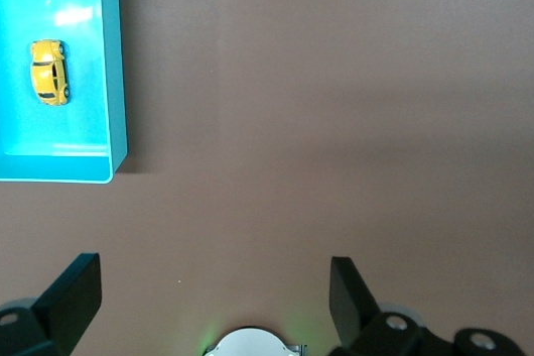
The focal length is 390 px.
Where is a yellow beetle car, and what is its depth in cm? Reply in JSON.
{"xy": [48, 66], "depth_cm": 60.8}
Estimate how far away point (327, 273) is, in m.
0.707
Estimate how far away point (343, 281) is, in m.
0.131
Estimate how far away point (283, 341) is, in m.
0.743
